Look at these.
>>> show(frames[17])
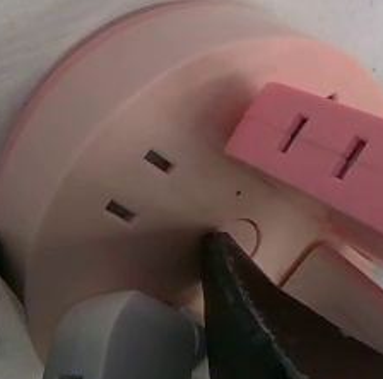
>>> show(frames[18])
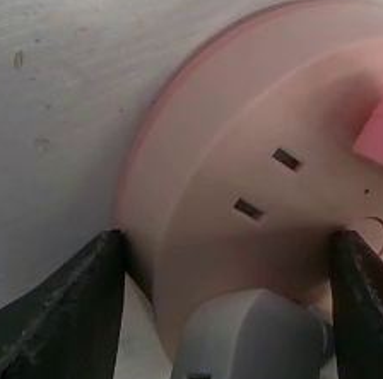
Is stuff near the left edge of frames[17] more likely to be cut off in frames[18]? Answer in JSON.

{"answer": "no"}

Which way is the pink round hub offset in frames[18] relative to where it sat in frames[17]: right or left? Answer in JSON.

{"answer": "right"}

